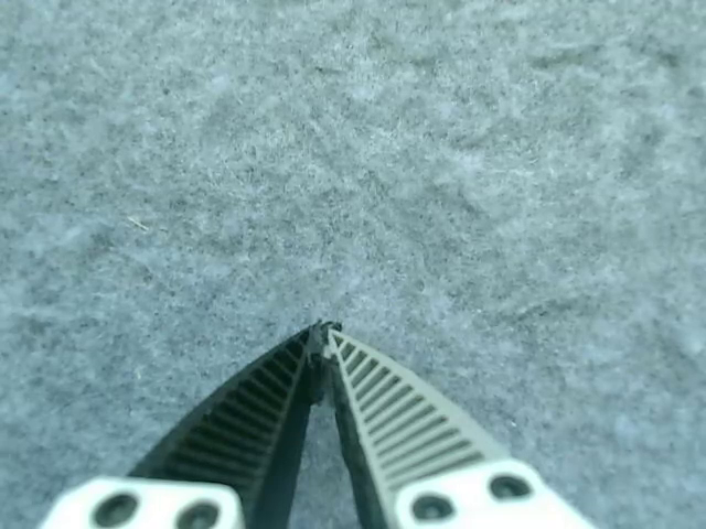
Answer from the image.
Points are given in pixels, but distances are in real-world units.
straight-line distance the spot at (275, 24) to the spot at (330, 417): 114 mm
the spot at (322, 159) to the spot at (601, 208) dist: 82 mm
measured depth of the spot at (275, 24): 147 mm
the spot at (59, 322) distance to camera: 136 mm
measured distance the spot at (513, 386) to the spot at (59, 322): 126 mm
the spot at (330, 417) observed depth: 136 mm
